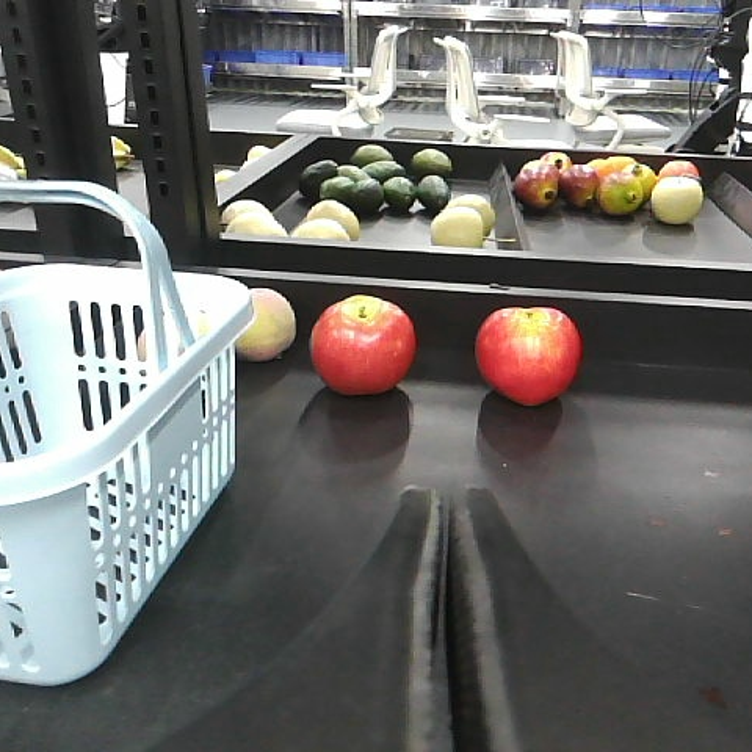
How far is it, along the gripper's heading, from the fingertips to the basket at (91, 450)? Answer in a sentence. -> Moving straight along its axis, the tool tip reaches the level of the basket at (91, 450) after 218 mm.
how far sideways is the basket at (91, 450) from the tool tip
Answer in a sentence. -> Lining my fingers up with the basket at (91, 450) takes a sideways move of 158 mm to the left.
